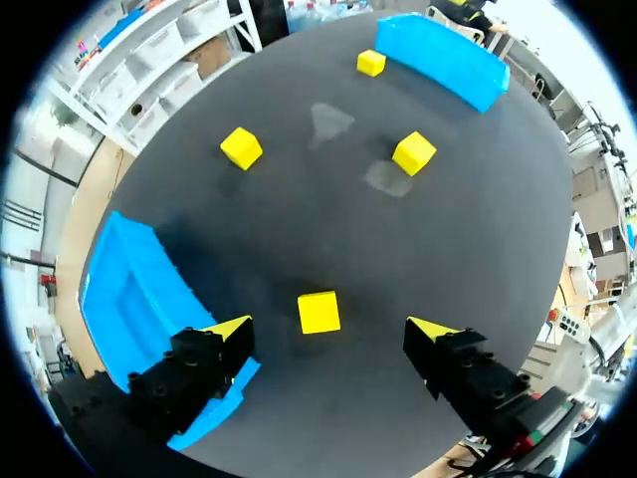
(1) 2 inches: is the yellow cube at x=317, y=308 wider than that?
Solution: no
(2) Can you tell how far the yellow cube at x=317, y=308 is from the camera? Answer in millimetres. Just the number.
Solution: 158
